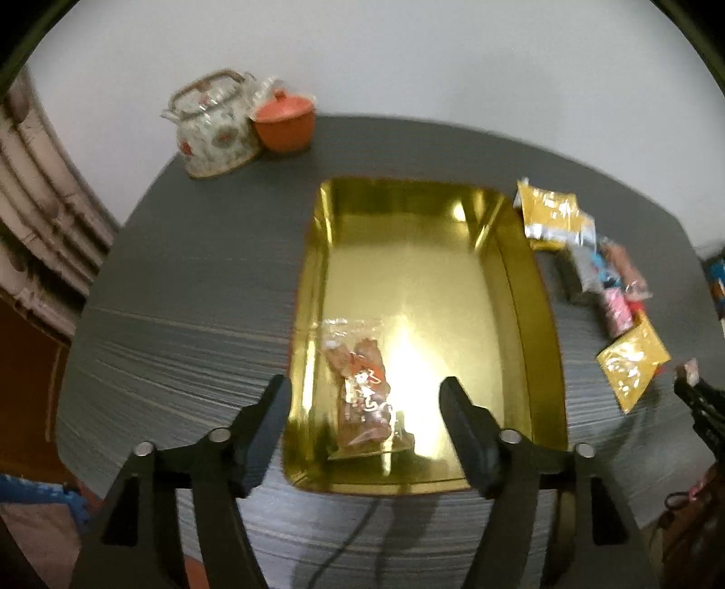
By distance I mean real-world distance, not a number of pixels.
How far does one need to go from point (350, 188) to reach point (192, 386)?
0.710ft

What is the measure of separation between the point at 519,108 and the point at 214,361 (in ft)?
1.761

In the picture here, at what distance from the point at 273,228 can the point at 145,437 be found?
0.238 metres

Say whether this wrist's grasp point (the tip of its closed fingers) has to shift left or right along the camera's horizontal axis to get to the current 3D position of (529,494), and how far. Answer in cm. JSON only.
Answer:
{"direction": "right", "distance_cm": 4.1}

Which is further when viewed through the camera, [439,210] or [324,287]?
[439,210]

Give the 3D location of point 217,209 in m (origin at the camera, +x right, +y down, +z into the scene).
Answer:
(-0.171, -0.114, 0.282)

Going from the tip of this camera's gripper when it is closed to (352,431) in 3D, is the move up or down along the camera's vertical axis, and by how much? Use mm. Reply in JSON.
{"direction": "down", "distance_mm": 44}

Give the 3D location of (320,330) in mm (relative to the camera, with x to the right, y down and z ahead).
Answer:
(-30, 17, 195)

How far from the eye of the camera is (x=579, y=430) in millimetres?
170

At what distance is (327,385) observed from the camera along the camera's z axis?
0.190m

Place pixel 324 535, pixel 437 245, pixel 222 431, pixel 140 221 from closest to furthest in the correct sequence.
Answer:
pixel 222 431, pixel 324 535, pixel 437 245, pixel 140 221

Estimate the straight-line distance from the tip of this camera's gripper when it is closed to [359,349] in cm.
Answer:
5.6

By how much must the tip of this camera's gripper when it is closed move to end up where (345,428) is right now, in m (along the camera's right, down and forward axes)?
(-0.011, 0.042, 0.032)

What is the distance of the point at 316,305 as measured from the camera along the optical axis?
0.213m

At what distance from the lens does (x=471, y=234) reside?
0.843 ft

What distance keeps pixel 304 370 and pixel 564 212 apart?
1.023 ft

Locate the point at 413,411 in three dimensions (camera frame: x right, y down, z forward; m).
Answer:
(0.035, 0.075, 0.185)

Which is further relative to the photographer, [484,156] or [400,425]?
[484,156]

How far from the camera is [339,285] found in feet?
0.753

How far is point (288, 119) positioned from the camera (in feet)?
0.868

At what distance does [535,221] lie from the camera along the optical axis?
238 millimetres

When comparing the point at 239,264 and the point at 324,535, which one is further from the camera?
the point at 239,264

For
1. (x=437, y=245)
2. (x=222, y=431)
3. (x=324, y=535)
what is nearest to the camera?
(x=222, y=431)

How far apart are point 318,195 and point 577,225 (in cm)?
29.0

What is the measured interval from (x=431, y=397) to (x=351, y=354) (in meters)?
0.067

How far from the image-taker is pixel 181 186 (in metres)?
0.310

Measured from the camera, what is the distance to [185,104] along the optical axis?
0.239 m
